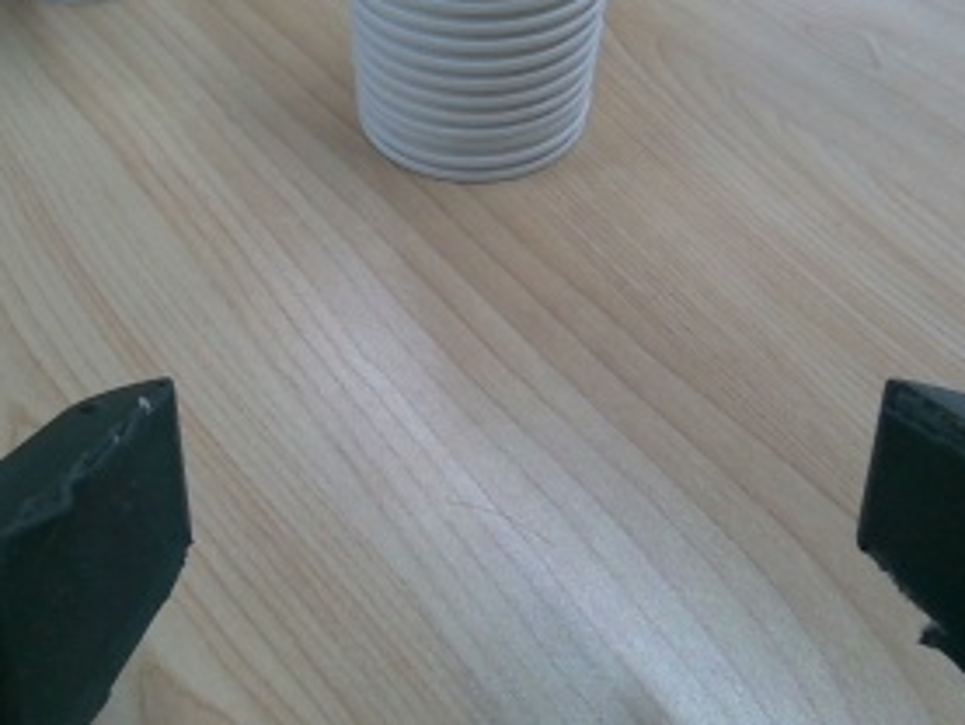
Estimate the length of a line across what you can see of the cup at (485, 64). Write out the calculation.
True size ≈ 6.7 cm
Endpoints: (357, 64), (593, 64)
Apparent size = 593 - 357 = 236 px
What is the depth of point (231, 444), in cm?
17.5
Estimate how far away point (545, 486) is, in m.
0.169
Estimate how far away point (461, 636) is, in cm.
15.0
